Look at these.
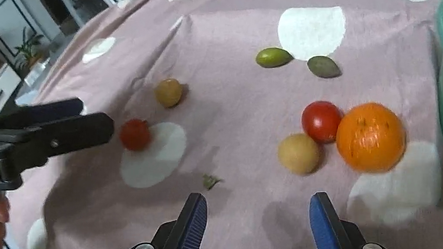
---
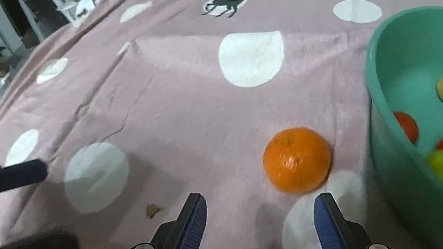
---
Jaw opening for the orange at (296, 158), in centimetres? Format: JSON {"result_cm": 4.4}
